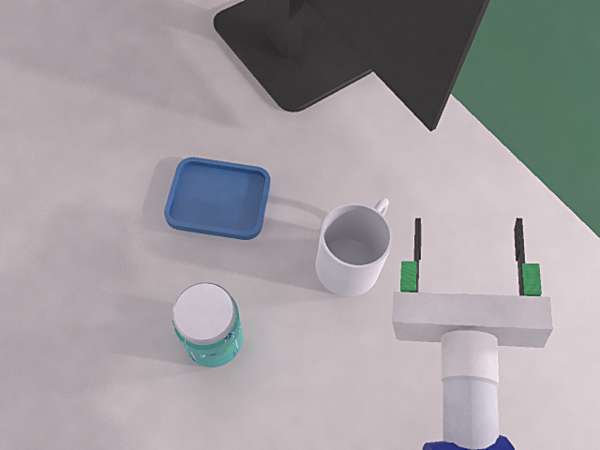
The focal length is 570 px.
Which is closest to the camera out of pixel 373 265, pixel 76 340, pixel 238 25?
pixel 373 265

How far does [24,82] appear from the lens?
2.644 ft

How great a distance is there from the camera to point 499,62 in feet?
3.736

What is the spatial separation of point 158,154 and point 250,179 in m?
0.130

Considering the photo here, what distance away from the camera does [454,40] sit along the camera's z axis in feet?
1.810

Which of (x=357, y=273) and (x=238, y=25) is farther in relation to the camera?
(x=238, y=25)

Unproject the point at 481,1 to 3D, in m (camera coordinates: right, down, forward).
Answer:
(0.159, -0.195, 0.497)

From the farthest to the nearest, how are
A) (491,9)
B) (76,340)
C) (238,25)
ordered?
(491,9)
(238,25)
(76,340)

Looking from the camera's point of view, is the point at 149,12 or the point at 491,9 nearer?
the point at 149,12

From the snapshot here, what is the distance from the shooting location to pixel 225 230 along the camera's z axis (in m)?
0.700

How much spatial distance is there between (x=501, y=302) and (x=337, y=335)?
0.234 meters

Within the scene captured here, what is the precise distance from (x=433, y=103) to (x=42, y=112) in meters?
0.526

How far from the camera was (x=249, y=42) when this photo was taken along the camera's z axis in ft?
2.763

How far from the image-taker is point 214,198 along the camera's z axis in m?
0.731

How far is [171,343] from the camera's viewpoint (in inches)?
25.53

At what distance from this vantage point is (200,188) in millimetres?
736

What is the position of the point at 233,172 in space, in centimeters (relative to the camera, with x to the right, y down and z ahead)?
(-8.7, -6.9, 74.9)

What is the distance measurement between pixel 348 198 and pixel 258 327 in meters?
0.207

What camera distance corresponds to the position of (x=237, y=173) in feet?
2.456

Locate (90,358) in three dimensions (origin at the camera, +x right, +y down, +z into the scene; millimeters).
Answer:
(-235, 150, 637)

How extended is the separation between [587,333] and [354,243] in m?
0.294

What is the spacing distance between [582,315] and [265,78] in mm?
519
